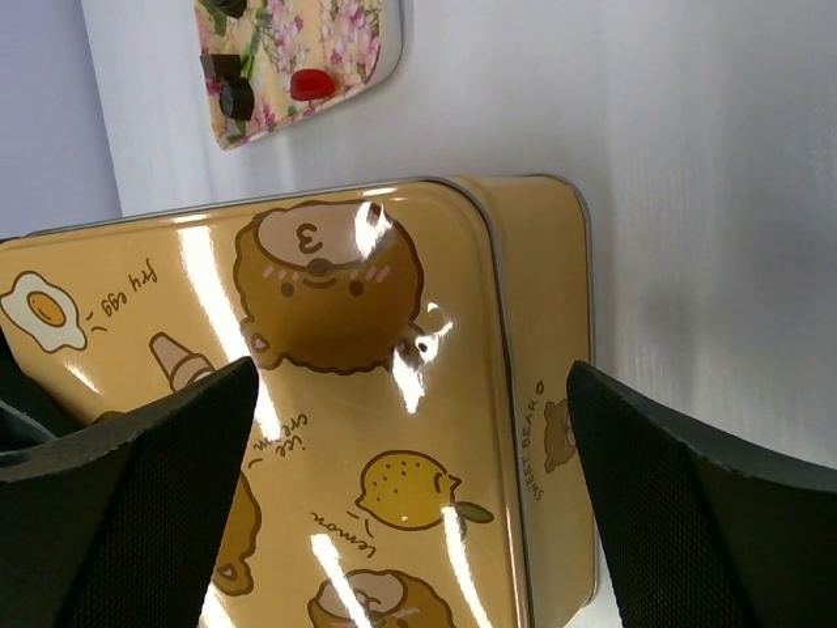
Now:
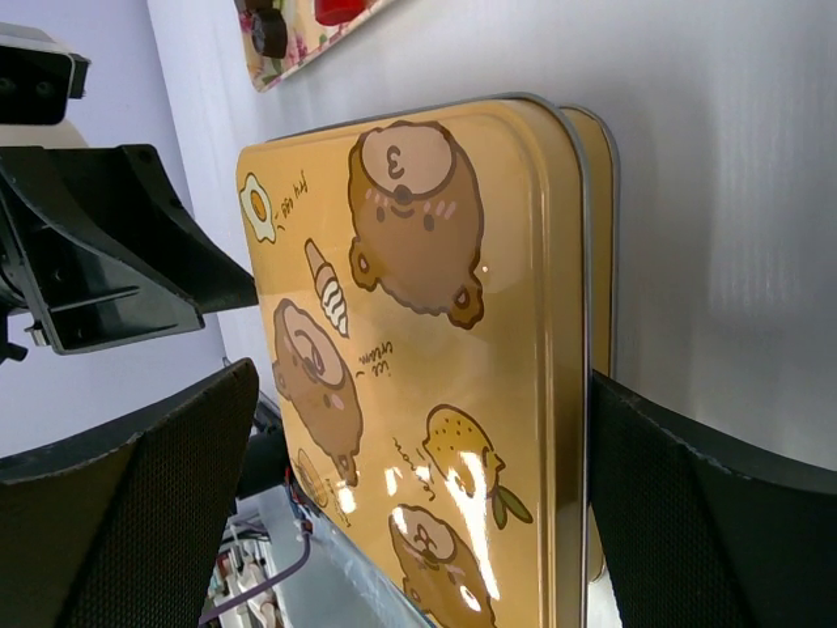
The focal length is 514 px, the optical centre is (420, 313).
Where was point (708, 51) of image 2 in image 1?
[616, 159]
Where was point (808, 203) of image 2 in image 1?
[687, 270]
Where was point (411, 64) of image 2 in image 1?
[377, 141]
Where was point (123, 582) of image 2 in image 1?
on the gripper
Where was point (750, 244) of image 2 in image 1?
[650, 297]
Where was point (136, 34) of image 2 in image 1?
[78, 79]
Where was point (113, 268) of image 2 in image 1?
hidden
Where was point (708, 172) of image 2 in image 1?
[619, 244]
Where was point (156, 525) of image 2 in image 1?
on the gripper
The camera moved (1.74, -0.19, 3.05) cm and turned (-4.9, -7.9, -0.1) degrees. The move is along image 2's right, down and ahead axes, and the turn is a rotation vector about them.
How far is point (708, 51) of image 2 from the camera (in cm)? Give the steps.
Same point in image 1: (616, 159)
Lens distortion: small
Corrected for the turn = (616, 159) rotated by (4.9, 7.9, 0.1) degrees = (711, 98)
Shift in y = 98 - 51 = 47 px
Pixels from centre = 98 - 313 = -215 px
Depth = (focal length * move down - pixels from centre * move ahead) / shift = (514 * (-0.19) - (-215) * 3.05) / 47 = (-97.66 - (-655.75)) / 47 = 558.09 / 47 = 11.9 cm
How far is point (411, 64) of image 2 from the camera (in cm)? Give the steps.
Same point in image 1: (377, 141)
Lens distortion: small
Corrected for the turn = (377, 141) rotated by (4.9, 7.9, 0.1) degrees = (448, 91)
Shift in x = 448 - 411 = 37 px
Pixels from centre = 448 - 420 = 28 px
Depth = (focal length * move right - pixels from centre * move ahead) / shift = (514 * 1.74 - 28 * 3.05) / 37 = (894.36 - 85.4) / 37 = 808.96 / 37 = 21.9 cm
